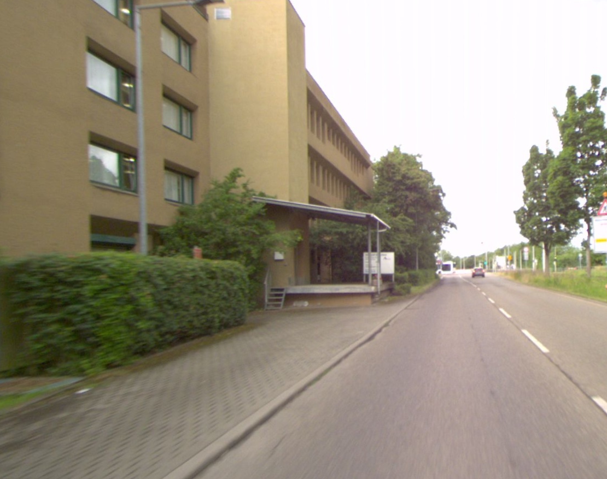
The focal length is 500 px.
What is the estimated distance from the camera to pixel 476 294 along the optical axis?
2690cm

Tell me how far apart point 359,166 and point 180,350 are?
3554cm

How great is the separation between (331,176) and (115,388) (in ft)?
97.6

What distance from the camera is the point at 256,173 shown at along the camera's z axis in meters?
23.7

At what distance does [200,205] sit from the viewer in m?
22.4

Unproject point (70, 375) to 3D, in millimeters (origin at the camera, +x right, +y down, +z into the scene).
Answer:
(-3280, 2096, 8802)

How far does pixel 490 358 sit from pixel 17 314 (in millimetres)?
7647

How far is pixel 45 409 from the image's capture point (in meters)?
7.35

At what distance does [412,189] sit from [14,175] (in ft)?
98.4

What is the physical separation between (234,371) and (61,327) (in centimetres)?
262

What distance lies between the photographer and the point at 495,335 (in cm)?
1097

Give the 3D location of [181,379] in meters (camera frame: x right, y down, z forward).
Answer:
(-1.76, 2.24, 8.69)

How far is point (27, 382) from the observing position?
29.6 ft

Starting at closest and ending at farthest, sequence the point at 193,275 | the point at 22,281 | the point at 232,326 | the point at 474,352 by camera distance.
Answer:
the point at 474,352, the point at 22,281, the point at 193,275, the point at 232,326

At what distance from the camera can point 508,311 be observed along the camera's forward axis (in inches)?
636

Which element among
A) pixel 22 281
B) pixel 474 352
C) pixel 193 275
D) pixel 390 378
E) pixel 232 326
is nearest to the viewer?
pixel 390 378

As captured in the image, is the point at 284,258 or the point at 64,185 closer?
the point at 64,185

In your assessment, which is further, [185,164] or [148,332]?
[185,164]

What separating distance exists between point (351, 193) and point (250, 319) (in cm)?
2576

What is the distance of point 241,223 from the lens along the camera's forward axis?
20.6 metres

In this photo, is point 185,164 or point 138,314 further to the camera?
point 185,164

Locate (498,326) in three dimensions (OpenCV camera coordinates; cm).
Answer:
(521, 233, 1245)

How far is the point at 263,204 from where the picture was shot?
2128 centimetres
